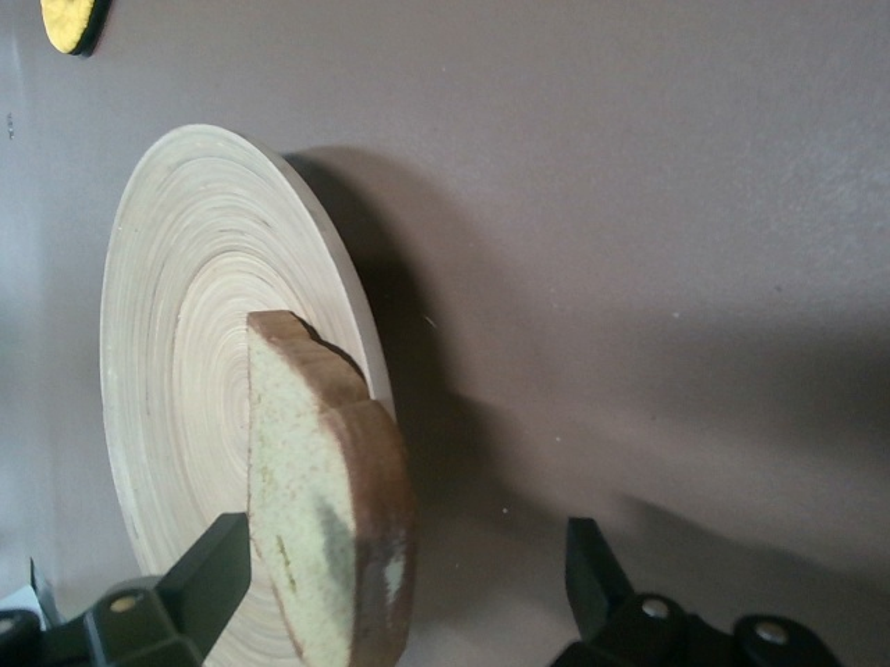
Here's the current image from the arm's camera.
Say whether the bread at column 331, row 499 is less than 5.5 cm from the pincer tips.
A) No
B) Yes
B

